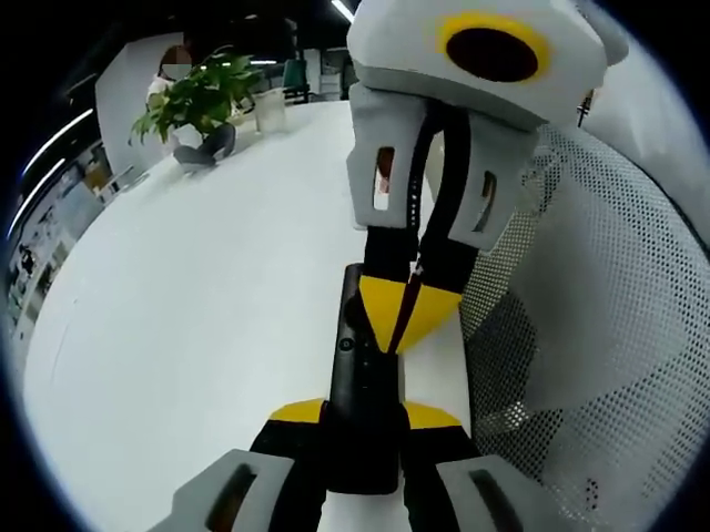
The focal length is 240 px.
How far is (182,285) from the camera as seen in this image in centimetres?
19.0

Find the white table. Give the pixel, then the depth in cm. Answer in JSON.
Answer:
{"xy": [201, 288], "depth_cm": 18.8}

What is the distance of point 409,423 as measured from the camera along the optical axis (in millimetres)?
84

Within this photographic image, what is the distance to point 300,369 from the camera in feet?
0.482

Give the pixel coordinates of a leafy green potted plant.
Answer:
[196, 101]

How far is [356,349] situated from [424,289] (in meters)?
0.063

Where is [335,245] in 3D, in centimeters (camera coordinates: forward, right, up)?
(22.0, -2.9, 3.5)

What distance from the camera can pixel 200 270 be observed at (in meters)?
0.202

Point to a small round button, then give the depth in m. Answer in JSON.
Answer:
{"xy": [345, 344], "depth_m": 0.153}

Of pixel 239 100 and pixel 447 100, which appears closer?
pixel 447 100

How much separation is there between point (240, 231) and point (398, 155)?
0.715 feet

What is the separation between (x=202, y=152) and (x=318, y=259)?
42.6 centimetres

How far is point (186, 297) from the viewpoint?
181 mm

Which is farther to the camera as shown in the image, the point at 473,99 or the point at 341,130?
the point at 341,130

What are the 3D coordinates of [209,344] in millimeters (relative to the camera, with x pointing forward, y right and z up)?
(154, -127, -50)

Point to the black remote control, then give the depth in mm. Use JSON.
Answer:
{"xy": [364, 382], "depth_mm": 132}

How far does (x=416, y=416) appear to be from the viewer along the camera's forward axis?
0.295 ft

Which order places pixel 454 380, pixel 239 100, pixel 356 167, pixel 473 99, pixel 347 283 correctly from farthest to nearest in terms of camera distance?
pixel 239 100 > pixel 347 283 > pixel 454 380 > pixel 356 167 > pixel 473 99

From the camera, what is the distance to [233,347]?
154 millimetres

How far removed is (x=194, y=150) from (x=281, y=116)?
0.272 meters

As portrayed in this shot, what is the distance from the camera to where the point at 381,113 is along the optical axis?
0.082m
